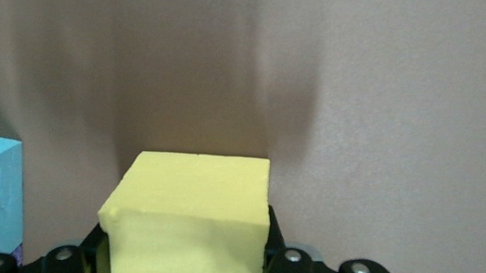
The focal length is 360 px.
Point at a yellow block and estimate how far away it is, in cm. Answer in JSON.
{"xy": [185, 218], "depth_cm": 12.9}
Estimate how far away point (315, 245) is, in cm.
18.2
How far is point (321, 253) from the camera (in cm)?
18.3
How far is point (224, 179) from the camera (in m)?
0.156
